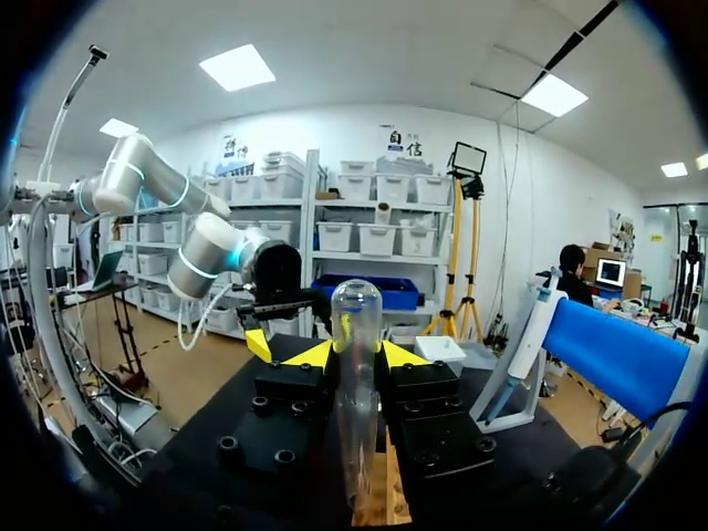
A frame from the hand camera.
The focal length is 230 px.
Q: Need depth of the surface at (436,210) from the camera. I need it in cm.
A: approx. 175.7 cm
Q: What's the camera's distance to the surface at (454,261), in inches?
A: approx. 65.5 in
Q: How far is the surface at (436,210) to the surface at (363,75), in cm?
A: approx. 148.2 cm
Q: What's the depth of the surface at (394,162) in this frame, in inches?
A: approx. 89.2 in
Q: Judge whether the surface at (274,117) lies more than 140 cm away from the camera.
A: yes
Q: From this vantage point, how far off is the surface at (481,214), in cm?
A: approx. 222.1 cm
